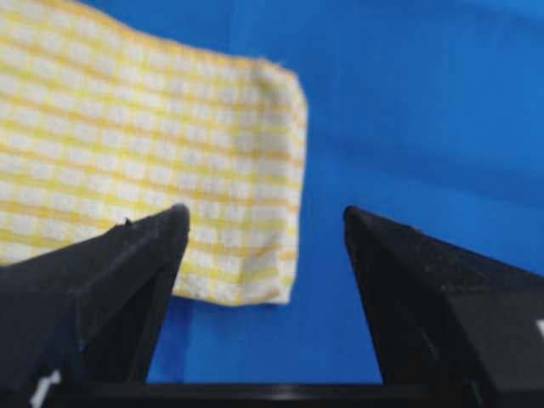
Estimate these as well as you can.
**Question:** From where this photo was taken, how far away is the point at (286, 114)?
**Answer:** Somewhere near 28.3 centimetres.

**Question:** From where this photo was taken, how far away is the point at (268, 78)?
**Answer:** Somewhere near 29.1 centimetres.

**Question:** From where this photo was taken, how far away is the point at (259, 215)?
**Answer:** Somewhere near 27.1 centimetres.

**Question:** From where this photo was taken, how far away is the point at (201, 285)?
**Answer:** Somewhere near 25.5 centimetres.

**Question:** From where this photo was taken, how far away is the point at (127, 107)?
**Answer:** Somewhere near 27.5 centimetres.

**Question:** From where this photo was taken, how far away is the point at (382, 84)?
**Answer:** Somewhere near 33.8 centimetres.

